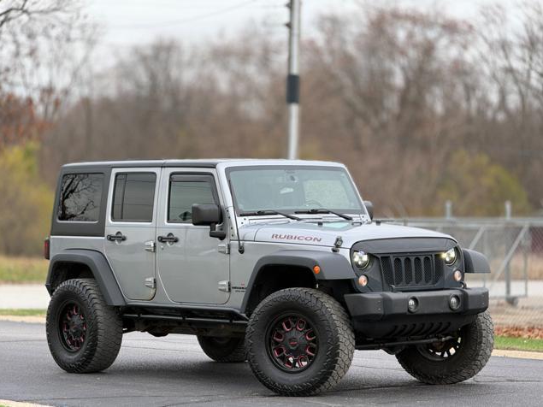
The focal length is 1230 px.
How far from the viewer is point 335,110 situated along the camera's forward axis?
65.9 metres

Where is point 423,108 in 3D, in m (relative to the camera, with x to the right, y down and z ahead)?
(8.00, -5.01, 64.87)

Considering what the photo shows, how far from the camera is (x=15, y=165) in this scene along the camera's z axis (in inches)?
1751

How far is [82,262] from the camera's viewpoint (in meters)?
12.1

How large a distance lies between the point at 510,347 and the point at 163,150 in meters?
58.6

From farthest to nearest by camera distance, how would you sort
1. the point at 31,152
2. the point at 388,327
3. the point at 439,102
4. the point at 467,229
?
the point at 439,102 → the point at 31,152 → the point at 467,229 → the point at 388,327

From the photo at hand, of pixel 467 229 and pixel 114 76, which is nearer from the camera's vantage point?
pixel 467 229

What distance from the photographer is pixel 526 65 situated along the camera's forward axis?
82.5 ft

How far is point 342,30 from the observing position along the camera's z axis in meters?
67.9

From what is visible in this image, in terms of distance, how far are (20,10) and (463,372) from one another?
17099 mm

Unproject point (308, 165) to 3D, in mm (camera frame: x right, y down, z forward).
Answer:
(354, -367, 11891)

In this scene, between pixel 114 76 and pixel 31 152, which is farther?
pixel 114 76

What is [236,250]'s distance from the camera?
35.5 feet

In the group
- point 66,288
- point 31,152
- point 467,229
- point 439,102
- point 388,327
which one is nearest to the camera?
point 388,327

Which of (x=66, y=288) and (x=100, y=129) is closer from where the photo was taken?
(x=66, y=288)

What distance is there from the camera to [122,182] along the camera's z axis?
12.2 metres

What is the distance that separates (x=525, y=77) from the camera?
28.0m

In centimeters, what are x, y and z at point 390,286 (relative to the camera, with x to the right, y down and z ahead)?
(99, 69, 1033)

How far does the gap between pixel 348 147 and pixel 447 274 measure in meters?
53.4

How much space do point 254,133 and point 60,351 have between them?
172 feet

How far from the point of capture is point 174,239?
37.4ft

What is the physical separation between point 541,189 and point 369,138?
11321 millimetres

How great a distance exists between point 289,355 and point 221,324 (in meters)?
1.03
